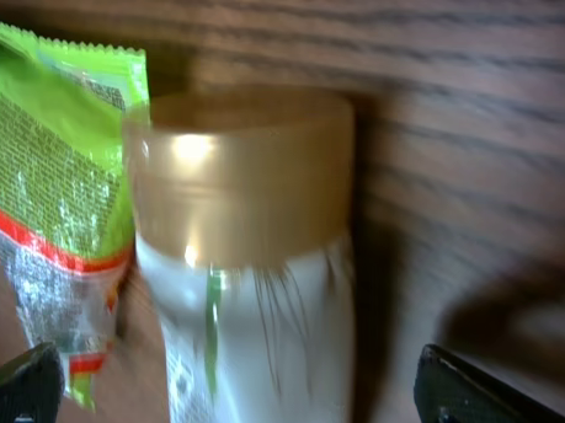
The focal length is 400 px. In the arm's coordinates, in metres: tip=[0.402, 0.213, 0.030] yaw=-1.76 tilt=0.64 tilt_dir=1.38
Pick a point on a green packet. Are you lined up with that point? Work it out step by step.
Green packet: pixel (60, 86)
Where the gripper would land, going straight down: (235, 365)
Error right in the image ~ -0.084 m
Error up in the image ~ 0.057 m
Image right, in the arm's axes = (cos(yaw), sin(yaw)) = (cos(-1.76), sin(-1.76)) = (-0.188, -0.982)
Image up, in the arm's axes = (-sin(yaw), cos(yaw)) = (0.982, -0.188)
Move = error right * image right + error up * image up = -0.084 * (-0.188, -0.982) + 0.057 * (0.982, -0.188) = (0.072, 0.072) m
Target = tip + move = (0.402, 0.213) + (0.072, 0.072) = (0.474, 0.285) m
Length of the move = sqrt(0.072**2 + 0.072**2) = 0.102 m
Lined up (within 0.02 m)? 0.102 >= 0.02, so no
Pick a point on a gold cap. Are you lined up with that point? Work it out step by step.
Gold cap: pixel (238, 151)
Where the gripper would land, going straight down: (235, 365)
Error right in the image ~ -0.002 m
Error up in the image ~ 0.052 m
Image right, in the arm's axes = (cos(yaw), sin(yaw)) = (cos(-1.76), sin(-1.76)) = (-0.188, -0.982)
Image up, in the arm's axes = (-sin(yaw), cos(yaw)) = (0.982, -0.188)
Move = error right * image right + error up * image up = -0.002 * (-0.188, -0.982) + 0.052 * (0.982, -0.188) = (0.051, -0.008) m
Target = tip + move = (0.402, 0.213) + (0.051, -0.008) = (0.453, 0.205) m
Length of the move = sqrt(0.051**2 + (-0.008)**2) = 0.052 m
Lined up (within 0.02 m)? 0.052 >= 0.02, so no
